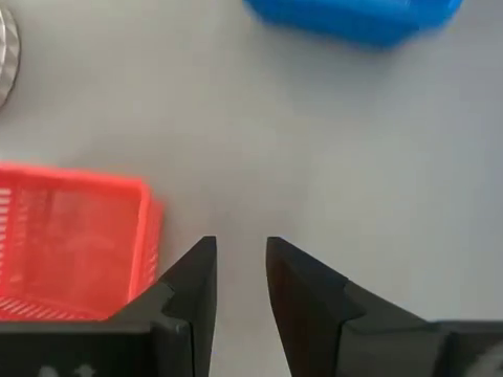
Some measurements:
Q: Is the red basket at pixel 44,234 closer to the image's left edge than to its right edge?
A. no
B. yes
A: B. yes
Q: Which side edge of the frame is the blue basket at pixel 377,22 closest to: right or left?
A. right
B. left
A: A. right
Q: Which half of the frame is the worse place to drop a tool that must not touch the part of the red basket at pixel 44,234, right or left?
A. left
B. right
A: A. left
